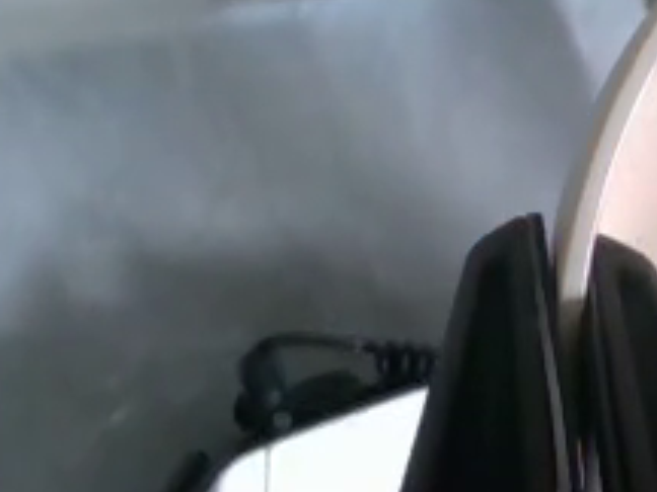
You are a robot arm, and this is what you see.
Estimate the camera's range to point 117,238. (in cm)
Around 74.7 centimetres
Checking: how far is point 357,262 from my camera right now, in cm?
Around 80.7 centimetres
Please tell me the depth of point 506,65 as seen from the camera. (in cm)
Around 86.4 centimetres
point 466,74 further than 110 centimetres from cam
No
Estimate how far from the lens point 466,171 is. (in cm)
Around 84.7 centimetres
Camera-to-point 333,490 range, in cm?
Around 53.4 centimetres
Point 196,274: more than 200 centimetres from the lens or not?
No
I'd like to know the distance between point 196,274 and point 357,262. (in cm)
Around 12.8 centimetres
